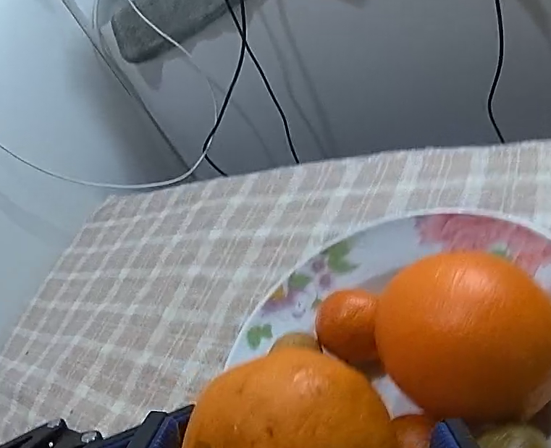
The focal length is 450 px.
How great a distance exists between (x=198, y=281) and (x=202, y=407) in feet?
0.67

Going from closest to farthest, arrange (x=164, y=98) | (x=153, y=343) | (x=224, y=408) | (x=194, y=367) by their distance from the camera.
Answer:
(x=224, y=408) < (x=194, y=367) < (x=153, y=343) < (x=164, y=98)

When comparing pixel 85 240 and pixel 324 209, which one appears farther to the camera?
pixel 85 240

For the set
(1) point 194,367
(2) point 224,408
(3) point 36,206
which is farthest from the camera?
(3) point 36,206

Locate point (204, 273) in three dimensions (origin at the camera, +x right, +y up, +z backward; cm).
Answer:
(-5.3, -3.7, -33.0)

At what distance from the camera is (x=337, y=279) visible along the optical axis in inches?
8.95

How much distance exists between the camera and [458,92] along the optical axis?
1.397ft

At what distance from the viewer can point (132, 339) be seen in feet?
1.03

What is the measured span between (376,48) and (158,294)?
1.058ft

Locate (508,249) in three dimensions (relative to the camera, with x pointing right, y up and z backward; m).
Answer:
(0.107, -0.008, -0.187)

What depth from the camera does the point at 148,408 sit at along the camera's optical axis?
0.838 ft

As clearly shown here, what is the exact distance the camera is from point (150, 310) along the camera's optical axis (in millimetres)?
330

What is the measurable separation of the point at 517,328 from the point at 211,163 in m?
0.57

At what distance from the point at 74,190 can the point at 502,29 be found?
1.693 feet

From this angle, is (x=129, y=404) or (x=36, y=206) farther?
(x=36, y=206)

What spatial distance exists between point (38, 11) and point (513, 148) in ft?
1.88

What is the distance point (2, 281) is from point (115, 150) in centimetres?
23.9

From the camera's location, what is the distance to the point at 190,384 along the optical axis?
0.837ft

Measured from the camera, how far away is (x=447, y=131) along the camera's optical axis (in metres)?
0.46

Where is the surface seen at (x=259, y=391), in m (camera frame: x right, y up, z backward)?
(-0.005, -0.045, -0.114)

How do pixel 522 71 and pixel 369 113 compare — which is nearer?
pixel 522 71

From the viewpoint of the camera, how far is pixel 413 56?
1.385 feet

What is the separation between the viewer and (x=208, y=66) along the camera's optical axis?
53.6cm
